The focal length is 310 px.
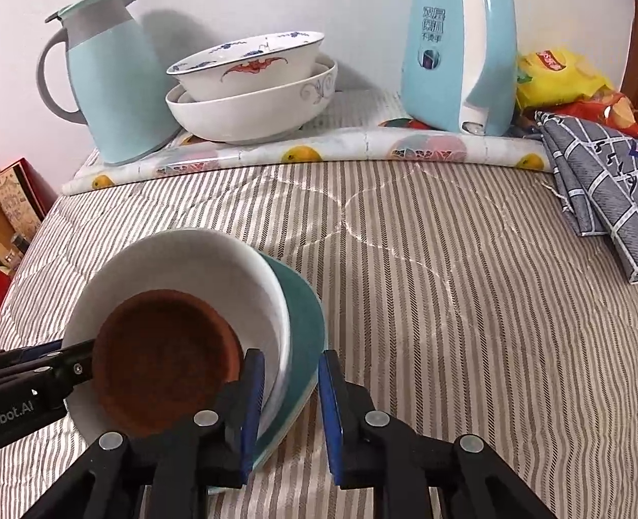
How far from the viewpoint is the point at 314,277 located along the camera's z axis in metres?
0.220

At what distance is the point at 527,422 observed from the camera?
145 mm

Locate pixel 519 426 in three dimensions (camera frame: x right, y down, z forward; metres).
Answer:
(0.128, 0.100, 0.144)

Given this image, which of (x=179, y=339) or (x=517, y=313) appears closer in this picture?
(x=179, y=339)

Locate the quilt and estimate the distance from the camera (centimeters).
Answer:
(462, 315), 19.5 centimeters

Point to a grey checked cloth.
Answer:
[614,207]

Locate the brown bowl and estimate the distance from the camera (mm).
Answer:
(164, 360), 127 mm

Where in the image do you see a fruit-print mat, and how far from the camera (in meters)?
(335, 151), 0.286 meters

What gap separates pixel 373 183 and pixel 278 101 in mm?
113

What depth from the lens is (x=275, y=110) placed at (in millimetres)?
263

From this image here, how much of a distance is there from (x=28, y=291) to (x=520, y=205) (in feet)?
1.725

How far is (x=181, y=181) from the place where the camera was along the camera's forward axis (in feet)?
0.998

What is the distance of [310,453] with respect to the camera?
150 mm

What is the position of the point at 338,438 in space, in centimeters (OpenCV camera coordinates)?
(0.6, 4.6, 7.2)

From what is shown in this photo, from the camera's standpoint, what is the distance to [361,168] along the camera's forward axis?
289 mm

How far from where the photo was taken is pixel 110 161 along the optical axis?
0.340 m

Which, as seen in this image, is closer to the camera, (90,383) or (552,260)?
(90,383)

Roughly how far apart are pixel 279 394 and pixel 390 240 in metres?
0.157

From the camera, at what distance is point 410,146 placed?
0.276 m

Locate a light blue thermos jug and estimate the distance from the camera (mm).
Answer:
(107, 75), 256 mm

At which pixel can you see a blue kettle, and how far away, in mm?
[462, 45], 231 mm

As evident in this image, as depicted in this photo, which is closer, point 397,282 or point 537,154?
point 397,282

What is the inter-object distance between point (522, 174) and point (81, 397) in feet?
1.346
